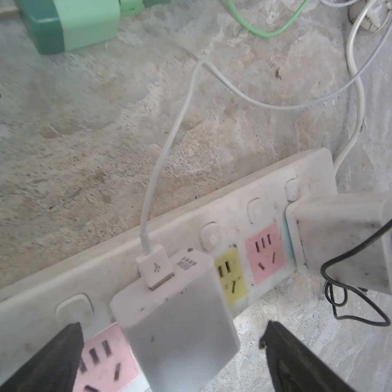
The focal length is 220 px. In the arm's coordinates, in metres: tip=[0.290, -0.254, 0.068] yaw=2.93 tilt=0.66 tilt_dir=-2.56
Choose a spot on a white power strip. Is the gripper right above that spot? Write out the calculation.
White power strip: at (227, 203)
Where the gripper would land: (175, 329)
Error right in the picture: about 0.050 m
Error up in the picture: about 0.051 m
Picture right, in the arm's axes = (cos(yaw), sin(yaw)) = (cos(2.93), sin(2.93)) = (-0.978, 0.210)
Picture up, in the arm's axes = (-sin(yaw), cos(yaw)) = (-0.210, -0.978)
Move = error right * picture right + error up * picture up = 0.050 * (-0.978, 0.210) + 0.051 * (-0.210, -0.978) = (-0.060, -0.039) m
Goal = tip + move = (0.290, -0.254) + (-0.060, -0.039) = (0.230, -0.293) m
Distance to move = sqrt((-0.060)^2 + (-0.039)^2) = 0.072 m
Lined up (within 0.02 m)? 0.072 >= 0.02, so no
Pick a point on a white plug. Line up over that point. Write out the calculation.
White plug: at (176, 322)
Where the gripper would land: (175, 329)
Error right in the picture: about -0.001 m
Error up in the picture: about 0.004 m
Picture right, in the arm's axes = (cos(yaw), sin(yaw)) = (cos(2.93), sin(2.93)) = (-0.978, 0.210)
Picture up, in the arm's axes = (-sin(yaw), cos(yaw)) = (-0.210, -0.978)
Move = error right * picture right + error up * picture up = -0.001 * (-0.978, 0.210) + 0.004 * (-0.210, -0.978) = (0.000, -0.004) m
Goal = tip + move = (0.290, -0.254) + (0.000, -0.004) = (0.290, -0.258) m
Distance to move = sqrt(0.000^2 + (-0.004)^2) = 0.004 m
Lined up before the move (within 0.02 m)? 0.004 < 0.02, so yes
